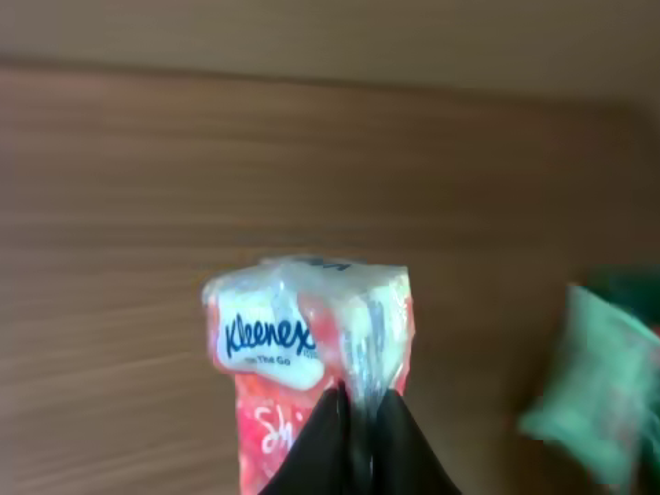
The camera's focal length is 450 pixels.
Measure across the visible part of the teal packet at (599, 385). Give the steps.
Real span ≈ 11.9 cm
Edge pixels: (573, 457), (626, 313)
Span in pixels = √((626 - 573)² + (457 - 313)²) = 153 px
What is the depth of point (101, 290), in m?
0.227
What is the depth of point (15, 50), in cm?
23.8
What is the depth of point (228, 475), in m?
0.230
